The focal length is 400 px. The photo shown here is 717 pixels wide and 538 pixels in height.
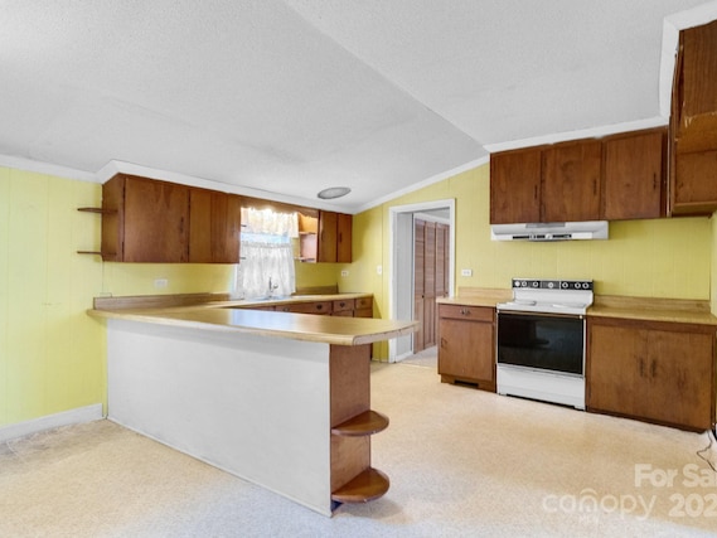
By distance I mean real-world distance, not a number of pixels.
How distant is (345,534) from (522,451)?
4.66ft

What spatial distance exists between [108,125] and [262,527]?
8.38 feet

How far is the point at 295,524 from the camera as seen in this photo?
194 cm

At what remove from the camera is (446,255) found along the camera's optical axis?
21.7ft

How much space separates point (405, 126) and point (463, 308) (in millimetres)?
1871

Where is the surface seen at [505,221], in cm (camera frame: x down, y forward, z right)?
(-47, 394, 145)

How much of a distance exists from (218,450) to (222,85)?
221cm

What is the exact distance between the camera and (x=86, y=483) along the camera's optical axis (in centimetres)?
234

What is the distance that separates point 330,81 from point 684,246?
323 centimetres

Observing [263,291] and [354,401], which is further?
[263,291]

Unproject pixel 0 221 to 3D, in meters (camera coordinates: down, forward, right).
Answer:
(-0.34, 2.86, -2.53)

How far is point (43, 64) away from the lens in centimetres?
199

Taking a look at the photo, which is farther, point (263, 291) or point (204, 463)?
point (263, 291)

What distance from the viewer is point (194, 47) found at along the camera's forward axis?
1999 millimetres

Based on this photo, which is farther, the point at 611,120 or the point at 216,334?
the point at 611,120

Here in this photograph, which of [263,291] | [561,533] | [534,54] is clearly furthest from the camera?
[263,291]

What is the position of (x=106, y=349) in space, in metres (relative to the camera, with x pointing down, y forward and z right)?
(0.68, 3.40, -2.12)

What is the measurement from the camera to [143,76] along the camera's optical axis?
217cm

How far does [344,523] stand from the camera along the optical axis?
6.39ft

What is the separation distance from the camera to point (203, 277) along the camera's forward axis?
4071 mm

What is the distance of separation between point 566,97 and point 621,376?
2.21 meters

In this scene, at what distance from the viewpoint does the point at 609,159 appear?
11.2 ft

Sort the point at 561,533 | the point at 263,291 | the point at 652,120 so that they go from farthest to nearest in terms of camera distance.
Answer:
the point at 263,291, the point at 652,120, the point at 561,533
